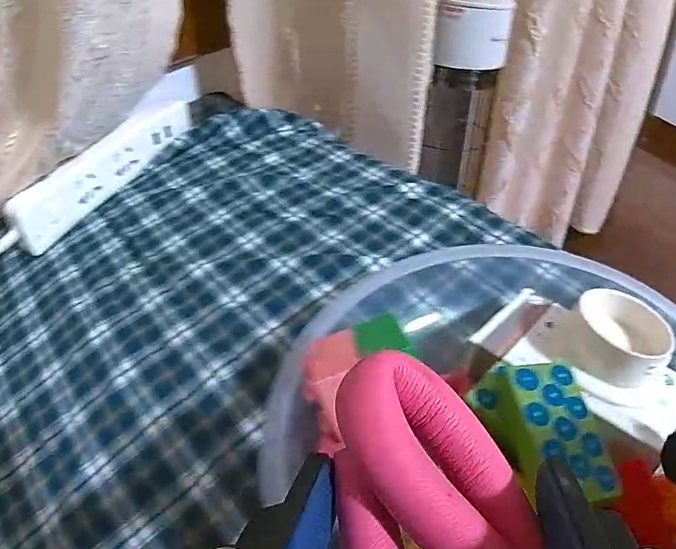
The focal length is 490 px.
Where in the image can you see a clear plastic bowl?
(473, 270)

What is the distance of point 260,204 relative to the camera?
1.141 ft

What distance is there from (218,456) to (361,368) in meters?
0.125

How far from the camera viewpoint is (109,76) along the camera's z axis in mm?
309

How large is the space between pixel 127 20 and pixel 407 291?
280 millimetres

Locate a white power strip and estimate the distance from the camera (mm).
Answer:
(98, 183), 364 mm

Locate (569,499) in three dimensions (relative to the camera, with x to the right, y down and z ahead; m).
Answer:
(0.047, 0.047, 0.084)

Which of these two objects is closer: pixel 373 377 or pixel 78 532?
pixel 373 377

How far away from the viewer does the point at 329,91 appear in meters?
0.527

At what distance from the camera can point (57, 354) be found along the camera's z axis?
25.6 cm

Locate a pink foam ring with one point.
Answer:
[434, 498]

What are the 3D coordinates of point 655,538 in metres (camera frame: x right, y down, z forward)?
(0.114, 0.096, 0.130)

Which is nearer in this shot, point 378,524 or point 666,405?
point 378,524

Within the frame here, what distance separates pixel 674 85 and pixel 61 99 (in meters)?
2.567

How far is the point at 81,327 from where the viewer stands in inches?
10.60

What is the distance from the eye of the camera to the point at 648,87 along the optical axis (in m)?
1.078

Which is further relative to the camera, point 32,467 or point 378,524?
point 32,467

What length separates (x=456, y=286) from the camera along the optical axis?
0.860 feet

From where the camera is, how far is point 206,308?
0.273m

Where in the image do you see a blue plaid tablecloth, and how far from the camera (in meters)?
[79,372], 0.245 meters

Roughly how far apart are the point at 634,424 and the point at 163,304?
0.843 ft
